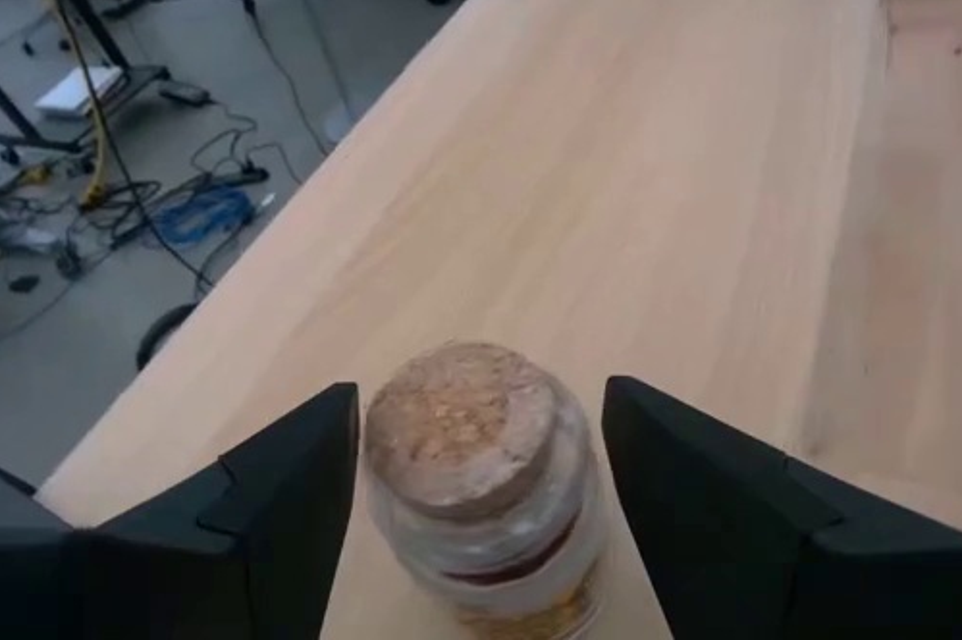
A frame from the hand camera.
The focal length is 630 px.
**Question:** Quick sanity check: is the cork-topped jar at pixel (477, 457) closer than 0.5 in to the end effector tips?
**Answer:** no

